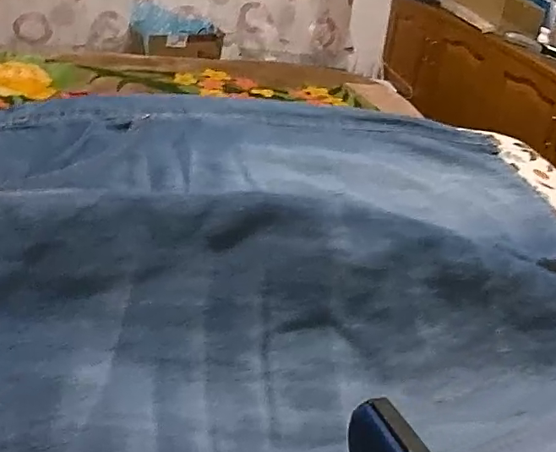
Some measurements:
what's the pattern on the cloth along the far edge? It has a floral print with yellow and orange-red flowers and green leaves.
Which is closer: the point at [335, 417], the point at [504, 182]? The point at [335, 417].
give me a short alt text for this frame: Blue fabric spread out across a surface in a room, with wooden furniture behind it.
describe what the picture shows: A large piece of blue denim-like fabric lies spread over patterned bedding, with a dark gripper tip at the bottom, a cardboard box with blue plastic by the wall and a brown wooden cabinet at the upper right.
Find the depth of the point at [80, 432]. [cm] 16.7 cm.
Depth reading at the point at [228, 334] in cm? 21.6 cm.
